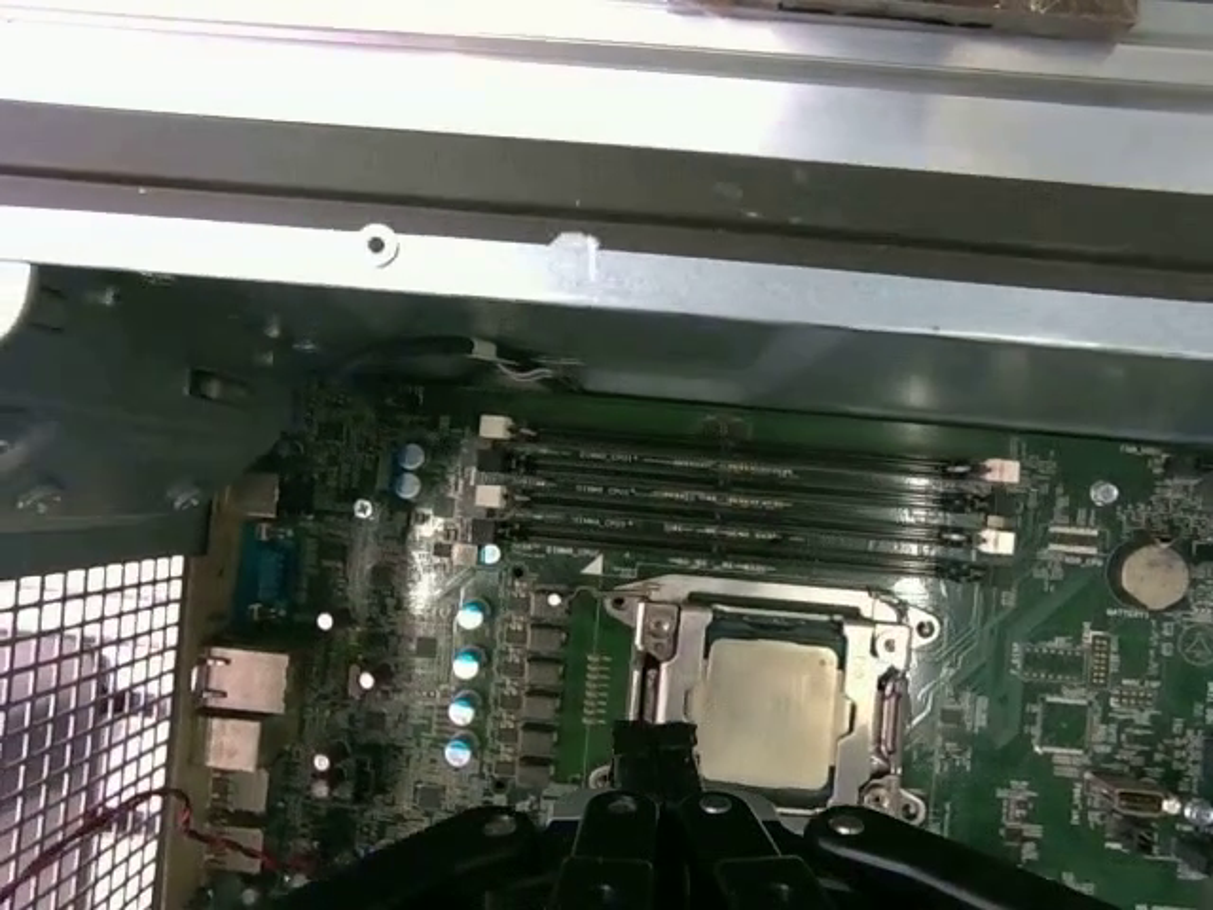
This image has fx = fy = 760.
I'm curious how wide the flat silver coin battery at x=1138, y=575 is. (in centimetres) 2.3 centimeters, roughly.
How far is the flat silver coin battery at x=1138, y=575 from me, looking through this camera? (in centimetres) Depth: 22.4 centimeters.
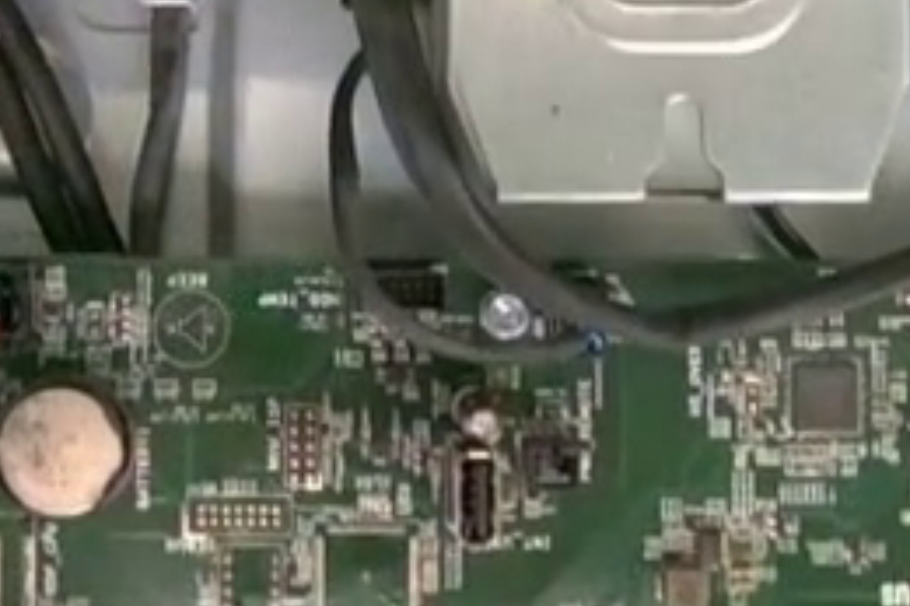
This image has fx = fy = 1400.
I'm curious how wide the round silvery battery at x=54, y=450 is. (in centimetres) 2.1 centimeters, roughly.
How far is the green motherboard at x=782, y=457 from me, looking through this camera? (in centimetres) Depth: 22.3 centimeters.
